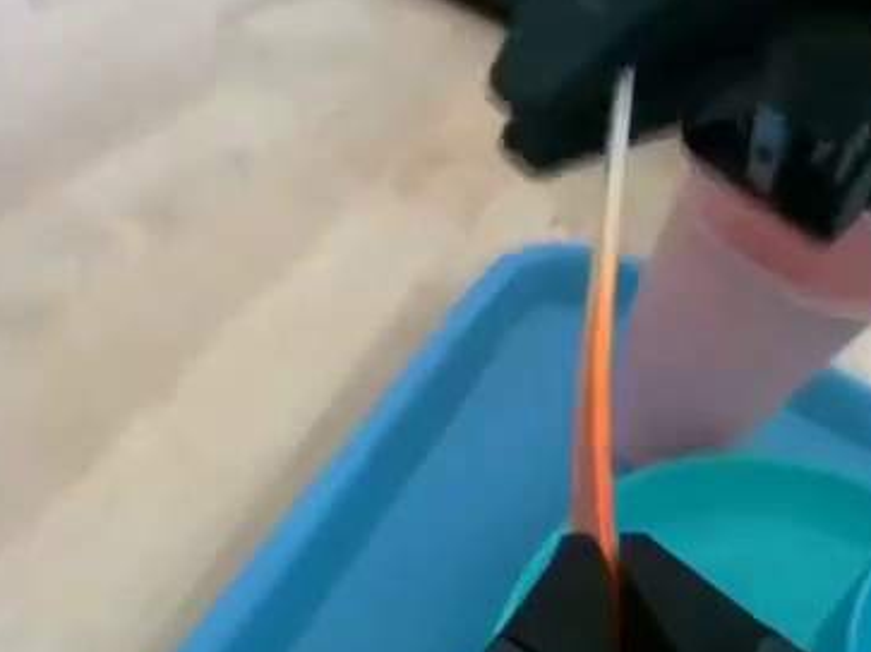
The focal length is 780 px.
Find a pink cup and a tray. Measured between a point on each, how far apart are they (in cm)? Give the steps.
Pink cup: pixel (759, 298), depth ≈ 24.1 cm
Tray: pixel (349, 622), depth ≈ 23.7 cm
Gap across the image ≈ 16.1 cm
Depth gap = 24.1 - 23.7 = 0.4 cm
Total distance = √(gap across the image² + depth gap²) = √(16.1² + 0.4²) = 16.1 cm
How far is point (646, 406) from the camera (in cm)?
29.3
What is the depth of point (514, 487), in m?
0.294
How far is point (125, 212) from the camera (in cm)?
32.0
